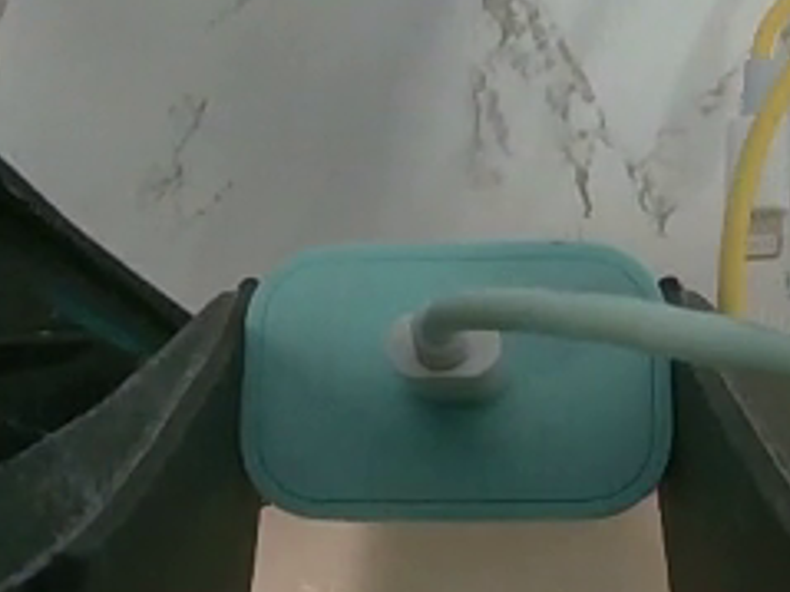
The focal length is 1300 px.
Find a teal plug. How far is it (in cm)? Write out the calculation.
Pixel: (375, 418)
Opposite edges: (456, 246), (456, 517)
Size in the image = 517 − 246 = 271 px
Real size ≈ 2.7 cm
Distance = focal length × real size ÷ size in the image = 1300 × 2.7 ÷ 271 = 13.0 cm
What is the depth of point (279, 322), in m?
0.130
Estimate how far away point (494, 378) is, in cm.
12.6
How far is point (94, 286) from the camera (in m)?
0.152
